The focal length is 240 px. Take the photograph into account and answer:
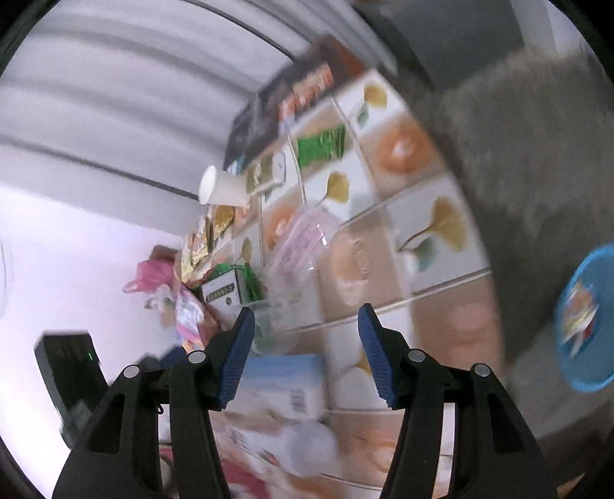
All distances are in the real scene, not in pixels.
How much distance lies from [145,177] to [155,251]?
1.518 ft

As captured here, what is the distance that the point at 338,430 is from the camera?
19.7 cm

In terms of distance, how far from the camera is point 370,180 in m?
0.243

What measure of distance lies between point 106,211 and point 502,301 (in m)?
1.658

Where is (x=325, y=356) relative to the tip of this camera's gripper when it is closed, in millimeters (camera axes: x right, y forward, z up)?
(21, 108, -73)

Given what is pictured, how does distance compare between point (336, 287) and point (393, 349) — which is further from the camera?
point (336, 287)

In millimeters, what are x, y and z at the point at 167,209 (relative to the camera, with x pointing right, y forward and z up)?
(-801, 1199, 260)

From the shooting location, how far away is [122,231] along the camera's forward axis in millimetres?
1026

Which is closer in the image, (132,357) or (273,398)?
(273,398)

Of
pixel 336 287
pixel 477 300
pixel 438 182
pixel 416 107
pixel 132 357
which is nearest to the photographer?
pixel 477 300

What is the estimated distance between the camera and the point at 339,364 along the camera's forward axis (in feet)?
0.728

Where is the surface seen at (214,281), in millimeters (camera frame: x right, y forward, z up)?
(-138, 344, -42)

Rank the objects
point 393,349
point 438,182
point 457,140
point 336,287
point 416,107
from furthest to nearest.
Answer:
point 416,107
point 457,140
point 336,287
point 438,182
point 393,349

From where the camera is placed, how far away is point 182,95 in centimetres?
74.0

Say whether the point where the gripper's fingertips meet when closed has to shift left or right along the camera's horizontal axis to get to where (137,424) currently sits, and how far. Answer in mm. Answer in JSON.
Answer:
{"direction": "left", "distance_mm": 49}

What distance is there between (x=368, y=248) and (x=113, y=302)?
5.689ft

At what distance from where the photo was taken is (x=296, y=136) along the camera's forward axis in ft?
1.179

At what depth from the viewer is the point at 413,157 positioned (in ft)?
0.690

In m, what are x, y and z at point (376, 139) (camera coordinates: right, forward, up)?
(0.085, 0.248, 0.136)

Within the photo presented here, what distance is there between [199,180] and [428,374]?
1.382 metres

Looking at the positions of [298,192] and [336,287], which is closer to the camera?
[336,287]

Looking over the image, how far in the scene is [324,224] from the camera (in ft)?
0.920

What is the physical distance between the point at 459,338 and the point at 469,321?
0.016 metres

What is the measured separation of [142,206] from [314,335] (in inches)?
50.69

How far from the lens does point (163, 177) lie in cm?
113.7

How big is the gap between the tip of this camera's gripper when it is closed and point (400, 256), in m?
0.118

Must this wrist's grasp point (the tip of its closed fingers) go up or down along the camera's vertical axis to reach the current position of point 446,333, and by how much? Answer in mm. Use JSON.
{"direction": "down", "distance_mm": 28}
